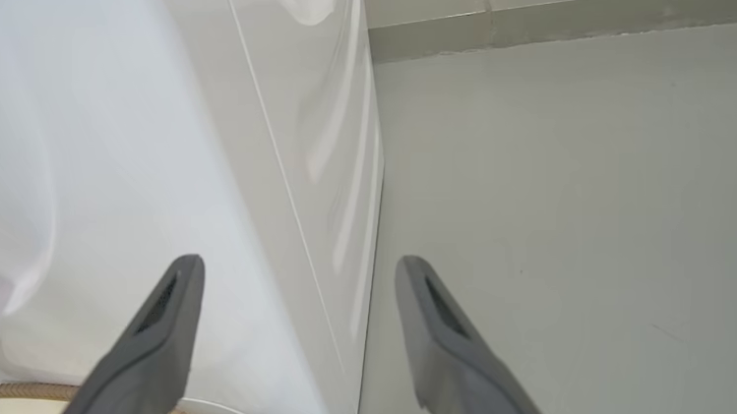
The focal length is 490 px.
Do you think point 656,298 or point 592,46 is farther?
point 592,46

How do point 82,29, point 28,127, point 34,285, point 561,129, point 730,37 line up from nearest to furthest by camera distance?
point 82,29 → point 28,127 → point 34,285 → point 561,129 → point 730,37

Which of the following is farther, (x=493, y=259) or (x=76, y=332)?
(x=493, y=259)

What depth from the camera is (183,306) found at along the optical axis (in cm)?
8.6

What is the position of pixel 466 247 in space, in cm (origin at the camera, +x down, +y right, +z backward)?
(5.2, 12.2, -63.4)

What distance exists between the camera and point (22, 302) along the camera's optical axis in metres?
0.283

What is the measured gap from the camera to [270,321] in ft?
0.878

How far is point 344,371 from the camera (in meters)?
0.409

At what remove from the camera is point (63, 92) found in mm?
172

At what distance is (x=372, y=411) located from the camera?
0.480 meters

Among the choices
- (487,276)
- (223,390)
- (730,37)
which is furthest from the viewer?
(730,37)

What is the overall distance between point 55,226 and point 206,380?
162 mm

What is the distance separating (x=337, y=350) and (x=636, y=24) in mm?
904

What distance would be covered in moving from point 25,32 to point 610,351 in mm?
546

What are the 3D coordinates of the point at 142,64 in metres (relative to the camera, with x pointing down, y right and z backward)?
(-0.051, -0.080, -0.162)

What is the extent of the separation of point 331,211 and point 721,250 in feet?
1.523

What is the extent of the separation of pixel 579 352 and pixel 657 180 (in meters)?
0.294

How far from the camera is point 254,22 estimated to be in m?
0.223

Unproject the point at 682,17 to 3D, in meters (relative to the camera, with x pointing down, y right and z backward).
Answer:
(-0.340, 0.558, -0.965)

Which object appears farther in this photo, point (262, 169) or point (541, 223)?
point (541, 223)

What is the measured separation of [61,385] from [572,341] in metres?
0.493

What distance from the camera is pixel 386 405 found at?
48.5cm

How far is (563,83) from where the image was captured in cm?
89.1
